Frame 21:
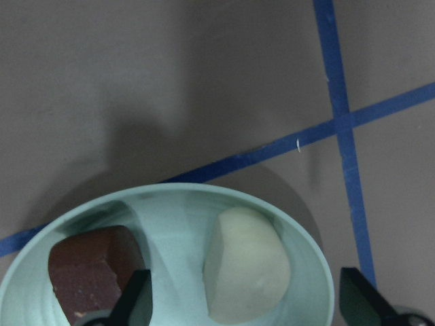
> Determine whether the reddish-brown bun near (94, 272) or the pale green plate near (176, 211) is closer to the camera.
The reddish-brown bun
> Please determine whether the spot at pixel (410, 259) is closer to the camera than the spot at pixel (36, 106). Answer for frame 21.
No
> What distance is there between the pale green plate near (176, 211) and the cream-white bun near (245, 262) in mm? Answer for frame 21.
50 millimeters
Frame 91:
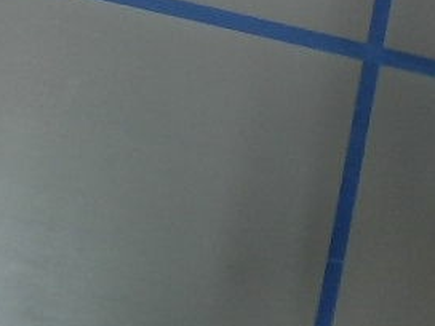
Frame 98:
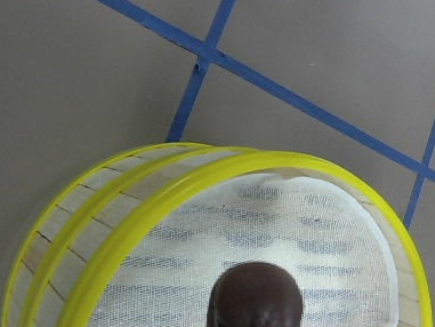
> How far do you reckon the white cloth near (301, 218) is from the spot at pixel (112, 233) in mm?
122 millimeters
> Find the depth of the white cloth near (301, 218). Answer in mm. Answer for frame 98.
307 millimeters
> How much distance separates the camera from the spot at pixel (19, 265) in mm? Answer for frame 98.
303 millimeters
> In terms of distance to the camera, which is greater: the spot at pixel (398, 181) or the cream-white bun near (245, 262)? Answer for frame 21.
The spot at pixel (398, 181)
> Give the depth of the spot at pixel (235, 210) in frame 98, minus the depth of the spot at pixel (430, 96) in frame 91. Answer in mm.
-134 millimeters
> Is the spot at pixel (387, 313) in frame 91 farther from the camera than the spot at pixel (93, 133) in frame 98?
Yes
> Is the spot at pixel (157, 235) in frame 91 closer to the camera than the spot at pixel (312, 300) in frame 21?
No
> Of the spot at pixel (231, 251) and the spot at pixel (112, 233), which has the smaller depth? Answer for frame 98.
The spot at pixel (112, 233)
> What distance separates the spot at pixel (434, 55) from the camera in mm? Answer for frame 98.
483 millimeters
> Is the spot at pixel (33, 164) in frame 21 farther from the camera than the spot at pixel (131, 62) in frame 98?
No
